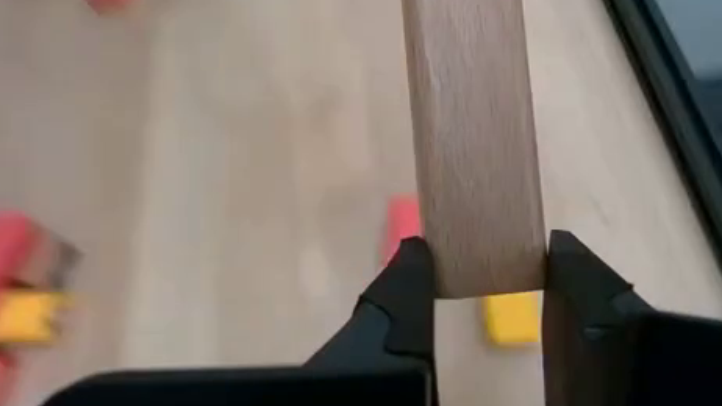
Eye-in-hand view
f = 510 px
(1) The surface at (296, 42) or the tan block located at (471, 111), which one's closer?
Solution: The tan block located at (471, 111).
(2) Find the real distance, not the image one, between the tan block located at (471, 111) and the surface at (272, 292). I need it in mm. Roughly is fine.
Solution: 190 mm.
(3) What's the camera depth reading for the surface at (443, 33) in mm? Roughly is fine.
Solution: 100 mm.
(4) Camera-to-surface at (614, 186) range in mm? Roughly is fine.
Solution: 253 mm.
